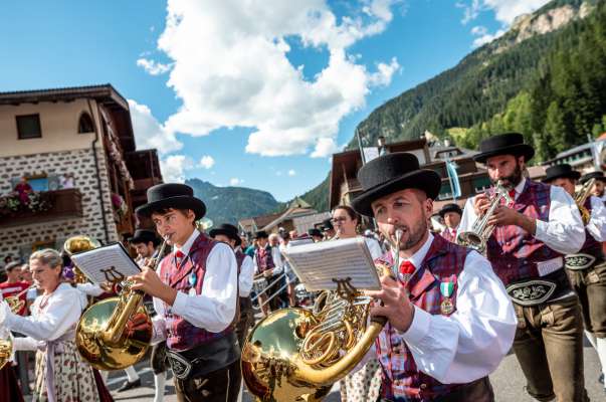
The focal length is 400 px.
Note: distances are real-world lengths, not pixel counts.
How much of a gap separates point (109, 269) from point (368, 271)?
6.61 feet

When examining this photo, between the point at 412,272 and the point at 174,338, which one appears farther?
the point at 174,338

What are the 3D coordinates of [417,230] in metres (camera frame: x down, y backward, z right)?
(0.14, -1.96, 0.56)

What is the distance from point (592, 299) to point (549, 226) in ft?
6.51

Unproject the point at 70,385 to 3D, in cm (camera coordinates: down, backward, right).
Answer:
(191, -419, -241)

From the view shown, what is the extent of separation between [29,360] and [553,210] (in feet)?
33.6

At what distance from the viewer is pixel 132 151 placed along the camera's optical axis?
25641 mm

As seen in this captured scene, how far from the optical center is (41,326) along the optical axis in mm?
3834

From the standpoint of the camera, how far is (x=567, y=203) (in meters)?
3.03

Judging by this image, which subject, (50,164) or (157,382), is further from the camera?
(50,164)

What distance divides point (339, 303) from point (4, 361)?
139 inches

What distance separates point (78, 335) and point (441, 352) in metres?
2.73

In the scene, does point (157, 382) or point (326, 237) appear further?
point (326, 237)

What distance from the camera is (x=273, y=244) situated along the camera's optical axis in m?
12.6

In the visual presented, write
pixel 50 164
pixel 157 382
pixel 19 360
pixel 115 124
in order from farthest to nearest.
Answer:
pixel 115 124
pixel 50 164
pixel 19 360
pixel 157 382

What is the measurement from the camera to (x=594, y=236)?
4285 mm

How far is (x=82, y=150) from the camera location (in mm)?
16547

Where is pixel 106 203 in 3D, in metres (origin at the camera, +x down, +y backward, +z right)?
(0.10, -16.50, -8.05)

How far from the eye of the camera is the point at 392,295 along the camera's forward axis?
4.71 feet

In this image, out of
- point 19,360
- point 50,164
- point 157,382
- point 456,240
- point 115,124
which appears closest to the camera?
point 456,240

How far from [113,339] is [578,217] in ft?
11.4

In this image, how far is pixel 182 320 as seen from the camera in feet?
9.73

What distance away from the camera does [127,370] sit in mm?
6781
